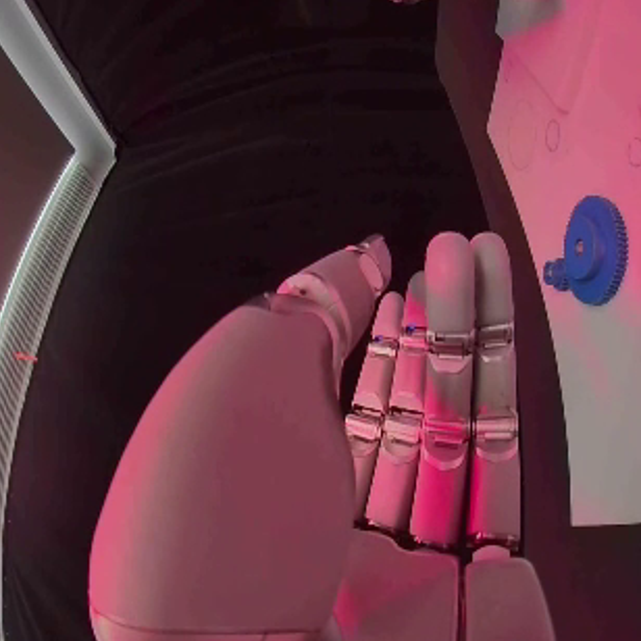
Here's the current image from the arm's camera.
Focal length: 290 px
Prompt: Please tell me the depth of the spot at (419, 84) as seen from the camera. Tell me briefly.
Response: Looks like 0.907m.

Prompt: Say which is nearer to the lens: the spot at (142, 188) or the spot at (296, 259). Tell me briefly.
Response: Closer: the spot at (296, 259)

Prompt: Give me the range from the camera to the spot at (259, 173). Tell me briefly.
Response: About 0.925m.

Prompt: Is the spot at (419, 109) set back farther from the camera than the spot at (130, 219)? (Y/N)
Response: N.

Prompt: I'd like the distance from the camera to the spot at (148, 225). Tell me briefly.
Response: 0.992m.

Prompt: In three-dimensional space, how far apart are the spot at (130, 219) and the spot at (419, 84)? Tell me briefly.
Response: Roughly 1.243m in a straight line.

